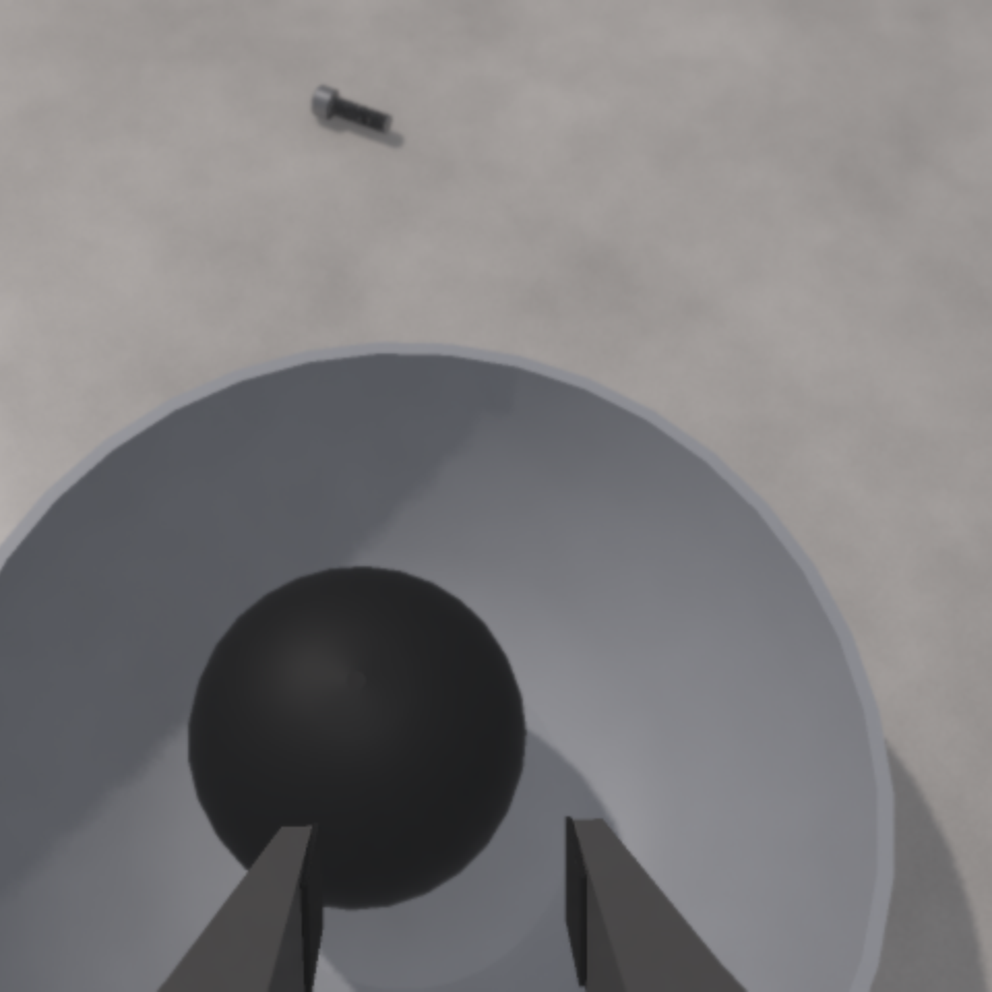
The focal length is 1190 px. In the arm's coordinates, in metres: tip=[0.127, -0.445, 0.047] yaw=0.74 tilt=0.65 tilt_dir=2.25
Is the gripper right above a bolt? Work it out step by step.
Bolt: at (348, 110)
Where the gripper would land if it went straight down: (418, 967)
Error right in the picture ≈ -0.019 m
Error up in the picture ≈ 0.240 m
Picture right, in the arm's axes = (cos(yaw), sin(yaw)) = (cos(0.74), sin(0.74)) = (0.738, 0.674)
Picture up, in the arm's axes = (-sin(yaw), cos(yaw)) = (-0.674, 0.738)
Move = error right × picture right + error up × picture up = -0.019 × (0.738, 0.674) + 0.240 × (-0.674, 0.738) = (-0.176, 0.164) m
Target = tip + move = (0.127, -0.445) + (-0.176, 0.164) = (-0.049, -0.281) m
Length of the move = √((-0.176)² + 0.164²) = 0.241 m
Lined up (within 0.02 m)? 0.241 ≥ 0.02, so no
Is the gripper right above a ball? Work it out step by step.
Ball: at (360, 732)
Where the gripper would land if it went straight down: (418, 967)
Error right in the picture ≈ -0.011 m
Error up in the picture ≈ 0.032 m
Picture right, in the arm's axes = (cos(yaw), sin(yaw)) = (cos(0.74), sin(0.74)) = (0.738, 0.674)
Picture up, in the arm's axes = (-sin(yaw), cos(yaw)) = (-0.674, 0.738)
Move = error right × picture right + error up × picture up = -0.011 × (0.738, 0.674) + 0.032 × (-0.674, 0.738) = (-0.030, 0.016) m
Target = tip + move = (0.127, -0.445) + (-0.030, 0.016) = (0.097, -0.429) m
Length of the move = √((-0.030)² + 0.016²) = 0.034 m
Lined up (within 0.02 m)? 0.034 ≥ 0.02, so no
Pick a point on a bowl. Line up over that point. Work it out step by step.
Bowl: at (484, 499)
Where the gripper would land if it went straight down: (418, 967)
Error right in the picture ≈ 0.016 m
Error up in the picture ≈ 0.101 m
Picture right, in the arm's axes = (cos(yaw), sin(yaw)) = (cos(0.74), sin(0.74)) = (0.738, 0.674)
Picture up, in the arm's axes = (-sin(yaw), cos(yaw)) = (-0.674, 0.738)
Move = error right × picture right + error up × picture up = 0.016 × (0.738, 0.674) + 0.101 × (-0.674, 0.738) = (-0.056, 0.085) m
Target = tip + move = (0.127, -0.445) + (-0.056, 0.085) = (0.071, -0.360) m
Length of the move = √((-0.056)² + 0.085²) = 0.102 m
Lined up to begin with (within 0.02 m)? 0.102 ≥ 0.02, so no
